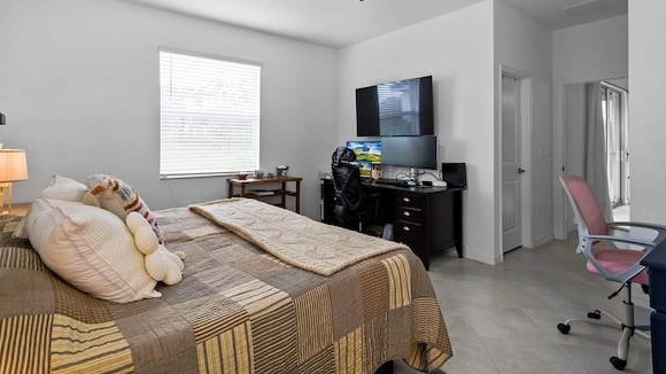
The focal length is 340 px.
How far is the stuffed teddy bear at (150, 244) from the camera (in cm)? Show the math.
Endpoints: (125, 220), (180, 282)
Physical size ~ 31.7 cm
Size in the image = sqrt((180 - 125)**2 + (282 - 220)**2) = 83 px
Depth = focal length * physical size / size in the image = 340 * 31.7 / 83 = 129.9 cm
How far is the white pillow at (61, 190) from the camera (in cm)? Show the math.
Endpoints: (47, 185), (86, 193)
Physical size ~ 18.4 cm
Size in the image = sqrt((86 - 47)**2 + (193 - 185)**2) = 40 px
Depth = focal length * physical size / size in the image = 340 * 18.4 / 40 = 156.4 cm
